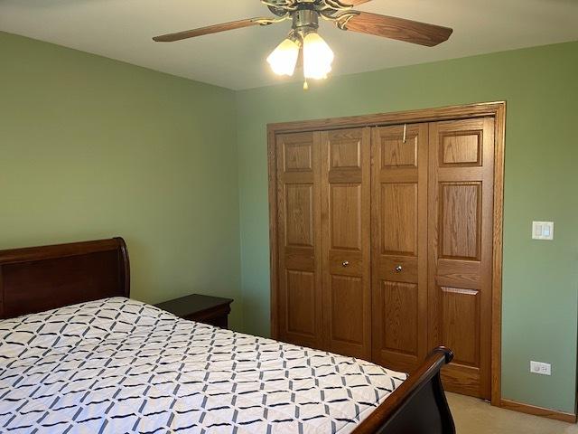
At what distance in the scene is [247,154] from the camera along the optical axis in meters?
4.11

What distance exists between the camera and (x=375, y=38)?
265 cm

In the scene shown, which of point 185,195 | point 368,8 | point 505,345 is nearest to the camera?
point 368,8

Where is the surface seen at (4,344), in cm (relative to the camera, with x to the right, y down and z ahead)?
(-133, 60, 219)

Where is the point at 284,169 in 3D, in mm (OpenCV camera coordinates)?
(-42, -400, 3951)

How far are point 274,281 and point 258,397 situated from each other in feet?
7.45

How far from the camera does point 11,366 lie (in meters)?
2.13

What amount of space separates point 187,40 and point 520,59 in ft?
6.68

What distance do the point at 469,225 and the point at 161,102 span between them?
235 centimetres

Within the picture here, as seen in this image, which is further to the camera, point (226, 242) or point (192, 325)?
point (226, 242)

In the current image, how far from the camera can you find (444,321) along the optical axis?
10.9 ft

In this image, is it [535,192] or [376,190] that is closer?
[535,192]

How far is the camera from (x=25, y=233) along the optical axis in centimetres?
261

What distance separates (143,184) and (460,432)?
260cm

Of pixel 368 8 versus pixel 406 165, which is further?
pixel 406 165

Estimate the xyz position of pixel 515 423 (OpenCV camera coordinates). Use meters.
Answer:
(1.41, 1.28, 2.91)

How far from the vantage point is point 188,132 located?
3.65 m

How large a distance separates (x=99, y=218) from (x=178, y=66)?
3.83 ft

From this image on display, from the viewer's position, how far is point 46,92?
8.86 feet

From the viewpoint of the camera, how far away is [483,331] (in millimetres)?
3166

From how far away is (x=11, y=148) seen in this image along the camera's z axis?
8.37 ft

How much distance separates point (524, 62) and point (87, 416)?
119 inches

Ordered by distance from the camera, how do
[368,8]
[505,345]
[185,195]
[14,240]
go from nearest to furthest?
[368,8]
[14,240]
[505,345]
[185,195]
